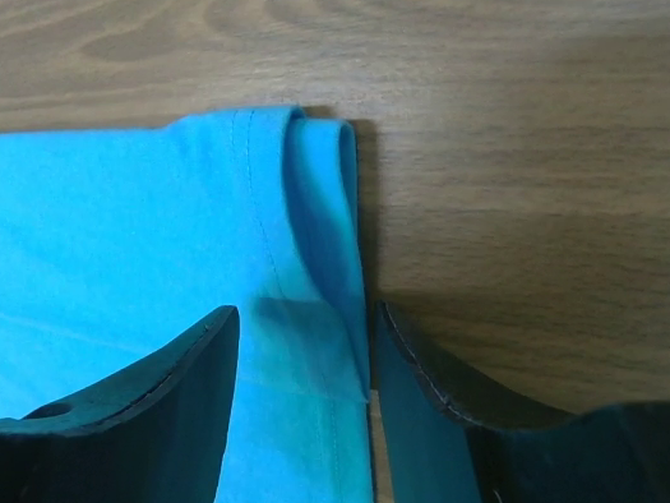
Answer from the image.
**Question:** Report the depth value at the point at (521, 270).
**Answer:** 13.3 centimeters

**Question:** In this picture, how far from the camera is the point at (350, 453)?
**Answer:** 16.8 centimeters

**Question:** distance camera the point at (530, 225)
**Answer:** 12.9 centimeters

**Question:** What is the depth value of the point at (350, 185)?
**Answer:** 14.1 centimeters

**Question:** Tell me: the point at (352, 253) or the point at (493, 412), which is nearer the camera?
**Answer:** the point at (493, 412)

**Question:** how far away is the point at (74, 433) from the point at (493, 412)
**Answer:** 5.4 centimeters

